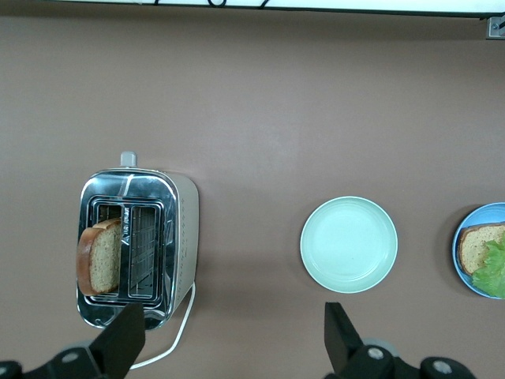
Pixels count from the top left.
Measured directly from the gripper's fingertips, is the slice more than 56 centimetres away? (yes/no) No
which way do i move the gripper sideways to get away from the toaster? Right
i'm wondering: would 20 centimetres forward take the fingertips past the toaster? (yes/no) No
